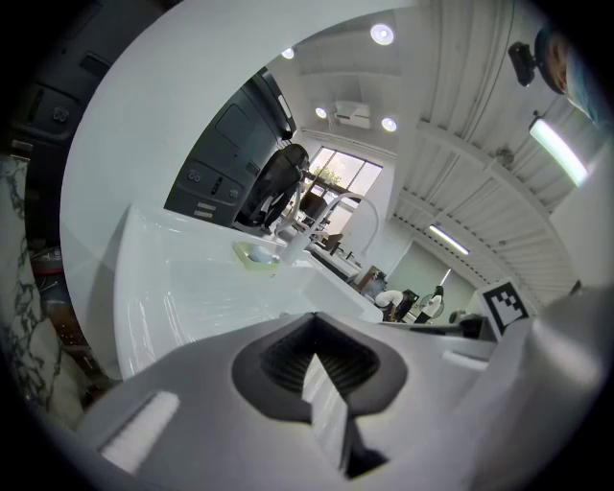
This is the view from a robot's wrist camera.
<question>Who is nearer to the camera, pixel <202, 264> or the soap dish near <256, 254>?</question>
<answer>It looks like pixel <202, 264> is nearer.</answer>
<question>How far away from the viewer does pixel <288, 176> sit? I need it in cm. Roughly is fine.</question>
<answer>It's 122 cm away.</answer>
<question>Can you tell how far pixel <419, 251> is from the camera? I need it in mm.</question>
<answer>The depth is 4497 mm.</answer>
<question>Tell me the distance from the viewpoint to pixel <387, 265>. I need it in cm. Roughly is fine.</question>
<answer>Depth: 471 cm.</answer>
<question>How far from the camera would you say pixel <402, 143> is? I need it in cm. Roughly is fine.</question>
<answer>It's 176 cm away.</answer>
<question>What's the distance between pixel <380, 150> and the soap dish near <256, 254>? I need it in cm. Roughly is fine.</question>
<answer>approx 590 cm</answer>
